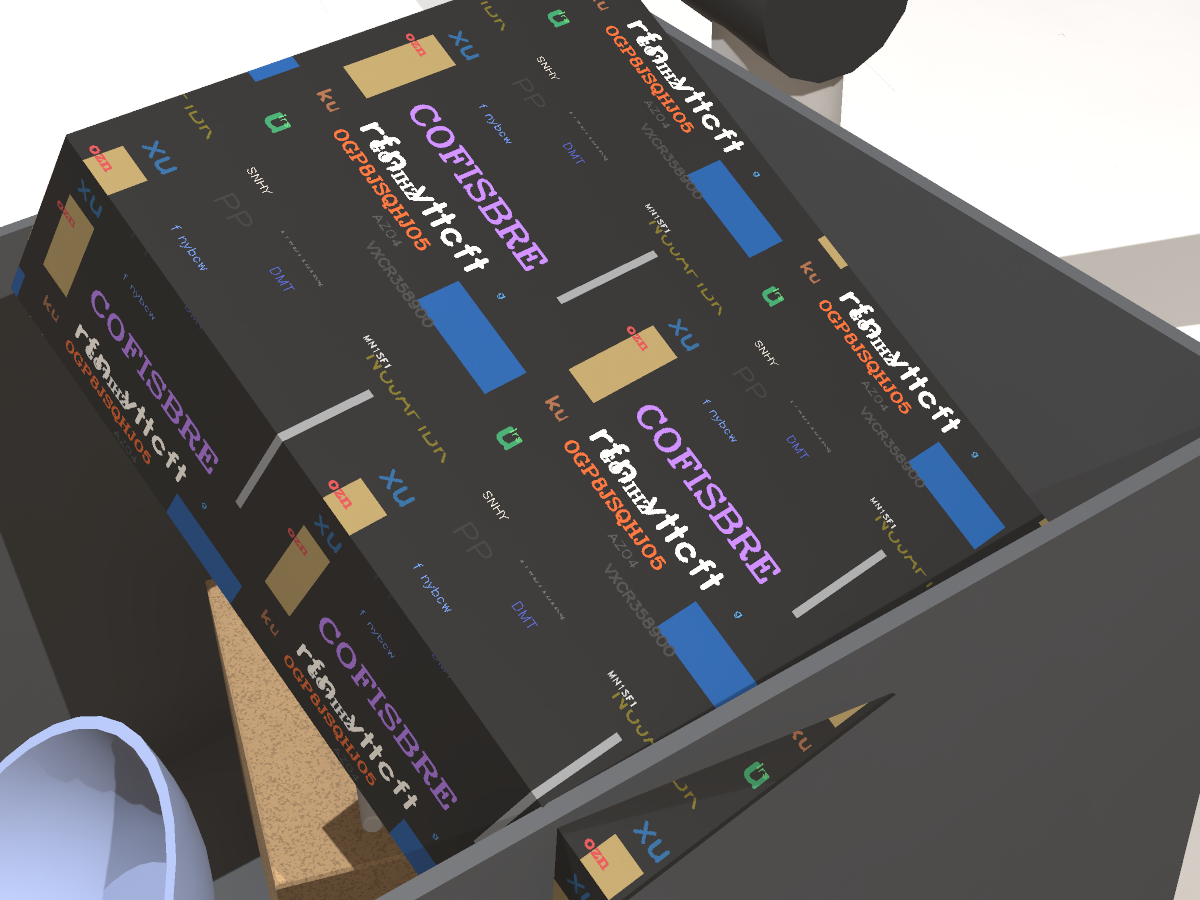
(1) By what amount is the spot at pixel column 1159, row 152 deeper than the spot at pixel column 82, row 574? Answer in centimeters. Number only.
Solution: 36.8
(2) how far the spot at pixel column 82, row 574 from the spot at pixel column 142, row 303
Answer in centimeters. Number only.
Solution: 22.5
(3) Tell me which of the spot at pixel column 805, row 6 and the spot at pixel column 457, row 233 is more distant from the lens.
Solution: spot at pixel column 805, row 6
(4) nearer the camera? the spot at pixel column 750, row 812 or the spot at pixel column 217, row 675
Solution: spot at pixel column 750, row 812
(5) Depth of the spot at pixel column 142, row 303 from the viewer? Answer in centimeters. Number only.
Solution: 41.6
